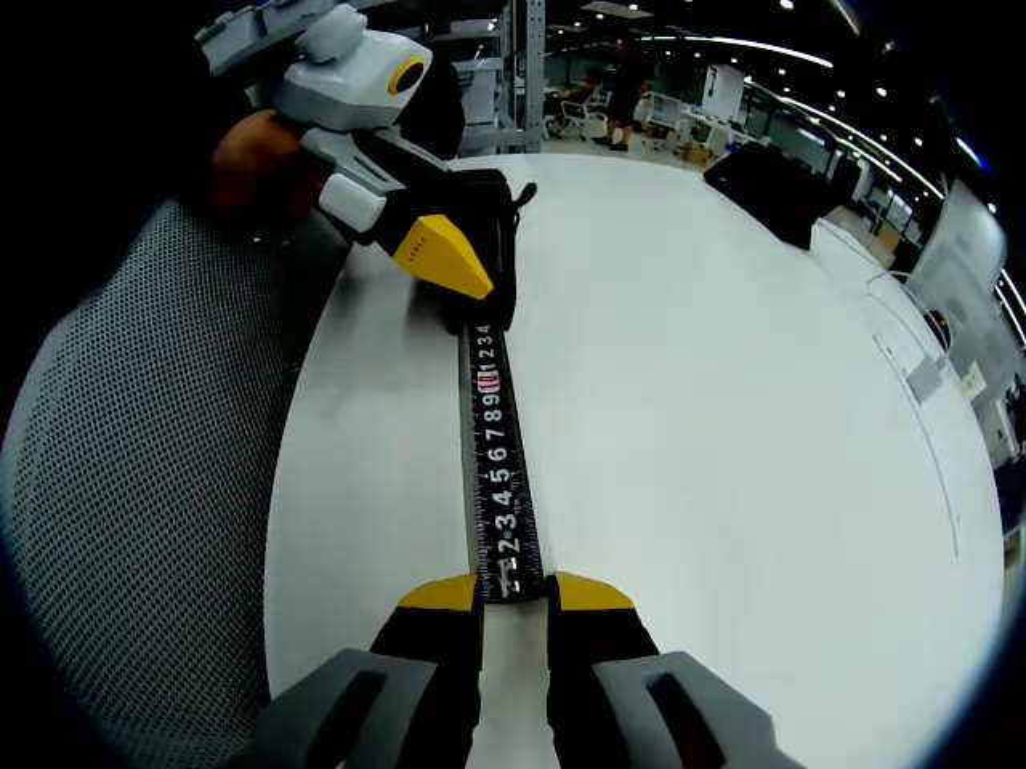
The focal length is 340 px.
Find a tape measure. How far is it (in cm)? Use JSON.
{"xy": [510, 569], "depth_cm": 10.7}
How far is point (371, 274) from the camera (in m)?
0.239
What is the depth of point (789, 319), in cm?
22.4
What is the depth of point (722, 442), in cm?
15.9
